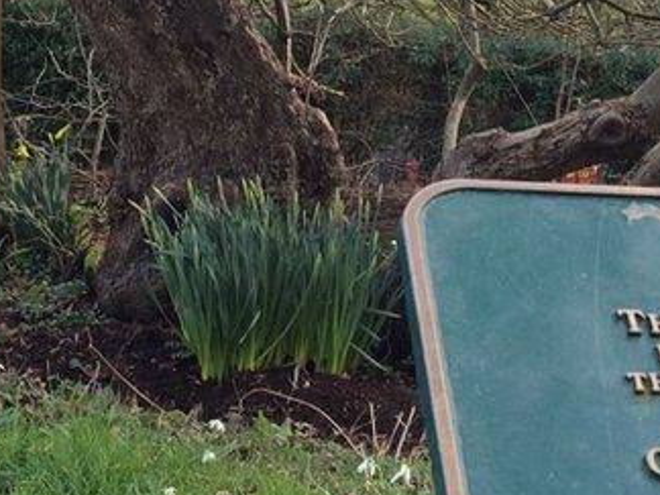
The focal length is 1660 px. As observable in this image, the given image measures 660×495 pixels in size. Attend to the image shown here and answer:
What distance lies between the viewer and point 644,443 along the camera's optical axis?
7.58ft

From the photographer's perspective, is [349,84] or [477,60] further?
[349,84]

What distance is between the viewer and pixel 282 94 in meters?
6.34

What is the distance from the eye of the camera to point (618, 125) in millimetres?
5997

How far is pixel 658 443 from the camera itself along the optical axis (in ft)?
7.60

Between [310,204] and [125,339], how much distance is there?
0.88 meters

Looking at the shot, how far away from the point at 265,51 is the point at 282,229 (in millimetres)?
973

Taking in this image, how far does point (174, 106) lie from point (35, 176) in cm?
152

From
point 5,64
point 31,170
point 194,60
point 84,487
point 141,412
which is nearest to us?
point 84,487

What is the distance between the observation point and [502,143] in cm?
610

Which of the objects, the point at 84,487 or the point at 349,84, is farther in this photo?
the point at 349,84

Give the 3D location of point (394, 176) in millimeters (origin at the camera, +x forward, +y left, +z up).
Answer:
(14266, -553, 613)

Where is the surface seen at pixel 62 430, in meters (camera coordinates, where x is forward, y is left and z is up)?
(4.75, 0.77, -0.52)

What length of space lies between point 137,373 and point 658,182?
2.00m

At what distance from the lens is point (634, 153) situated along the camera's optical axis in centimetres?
626

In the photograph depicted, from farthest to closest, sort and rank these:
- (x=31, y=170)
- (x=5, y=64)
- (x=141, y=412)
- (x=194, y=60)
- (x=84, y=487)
(x=5, y=64), (x=31, y=170), (x=194, y=60), (x=141, y=412), (x=84, y=487)

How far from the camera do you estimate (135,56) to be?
644cm

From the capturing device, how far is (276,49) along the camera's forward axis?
7.75m

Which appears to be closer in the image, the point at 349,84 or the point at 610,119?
the point at 610,119

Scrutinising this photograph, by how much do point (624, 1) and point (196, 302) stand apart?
4.46 m

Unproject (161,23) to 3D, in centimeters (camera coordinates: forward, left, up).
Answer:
(637, 64, 86)

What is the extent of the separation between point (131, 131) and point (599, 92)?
30.1ft

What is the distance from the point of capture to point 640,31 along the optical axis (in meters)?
8.09
